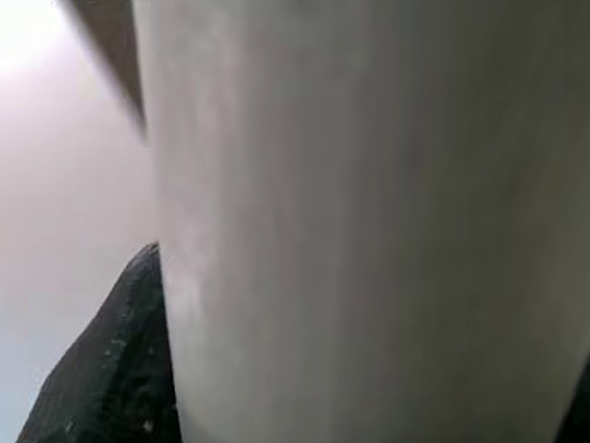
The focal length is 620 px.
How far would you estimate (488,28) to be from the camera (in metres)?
0.05

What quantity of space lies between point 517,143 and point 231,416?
36mm

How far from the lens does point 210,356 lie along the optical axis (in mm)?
58

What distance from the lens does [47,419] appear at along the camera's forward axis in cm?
6.2

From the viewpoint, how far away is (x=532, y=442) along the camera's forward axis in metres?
0.06

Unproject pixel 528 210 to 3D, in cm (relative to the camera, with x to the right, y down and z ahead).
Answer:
(2.1, -0.1, 5.7)

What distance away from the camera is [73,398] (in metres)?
0.06

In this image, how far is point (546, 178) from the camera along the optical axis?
56mm

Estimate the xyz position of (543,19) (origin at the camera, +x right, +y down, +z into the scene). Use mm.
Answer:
(20, -16, 48)

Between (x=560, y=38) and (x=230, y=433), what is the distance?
0.151ft

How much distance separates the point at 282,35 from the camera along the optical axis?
5.1 cm

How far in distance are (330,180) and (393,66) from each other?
0.039 feet

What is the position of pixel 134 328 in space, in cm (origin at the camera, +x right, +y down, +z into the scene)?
(-1.7, 1.2, 6.7)

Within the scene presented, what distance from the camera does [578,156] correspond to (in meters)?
0.06

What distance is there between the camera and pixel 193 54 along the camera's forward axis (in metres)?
0.06
